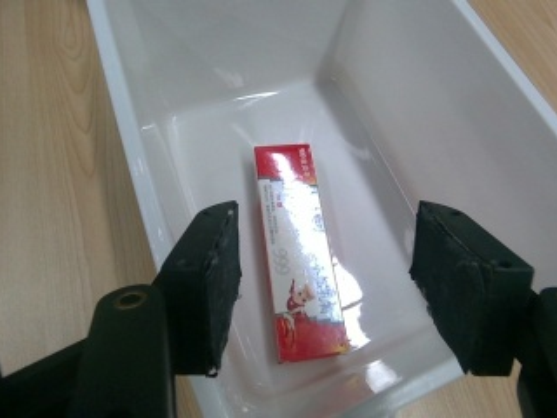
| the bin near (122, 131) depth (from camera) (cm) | 14.8 |
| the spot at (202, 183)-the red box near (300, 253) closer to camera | red box near (300, 253) |
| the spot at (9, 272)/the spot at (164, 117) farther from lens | spot at (164, 117) |
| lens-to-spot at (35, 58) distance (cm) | 32.5 |
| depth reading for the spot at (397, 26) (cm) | 24.6 |
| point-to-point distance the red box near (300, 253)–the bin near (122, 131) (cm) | 13.1 |
